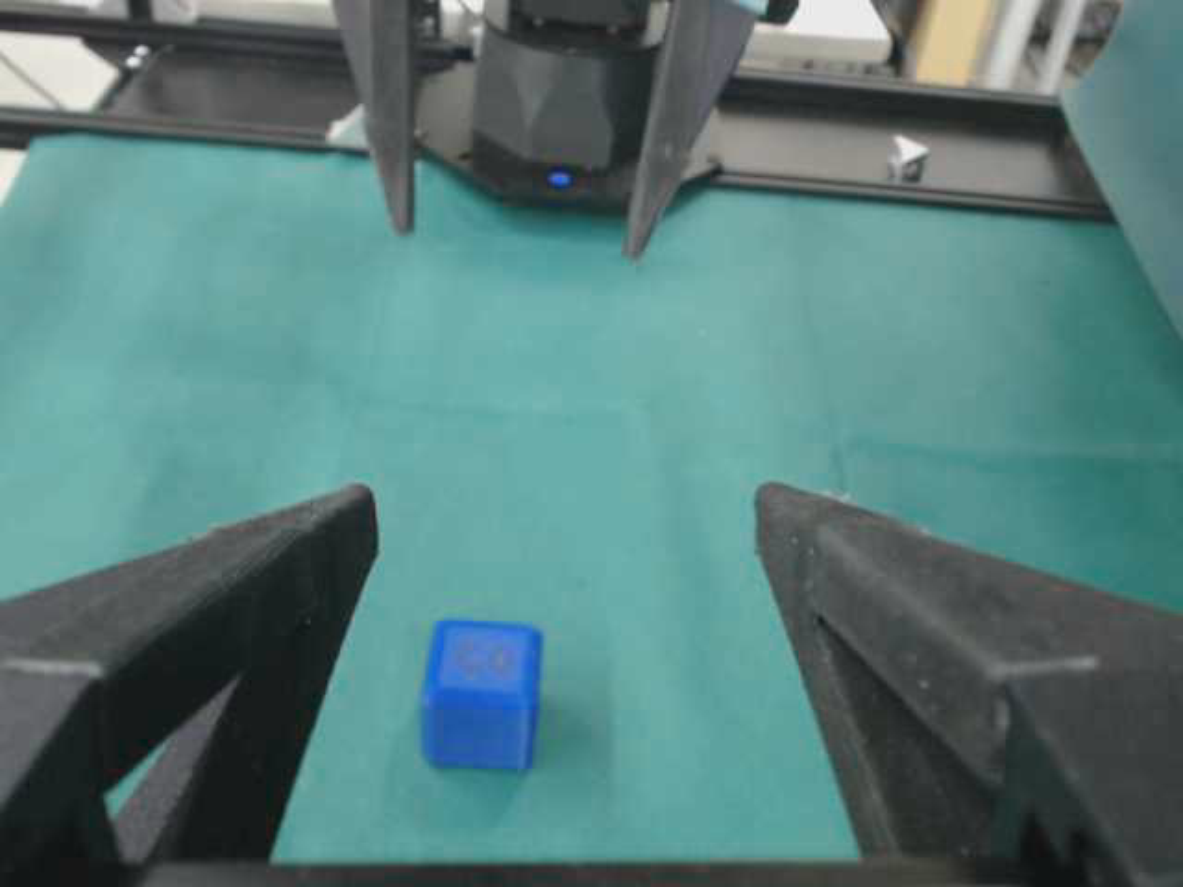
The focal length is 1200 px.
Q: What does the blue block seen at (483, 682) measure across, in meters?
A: About 0.038 m.
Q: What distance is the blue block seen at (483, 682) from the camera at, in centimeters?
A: About 40.1 cm.
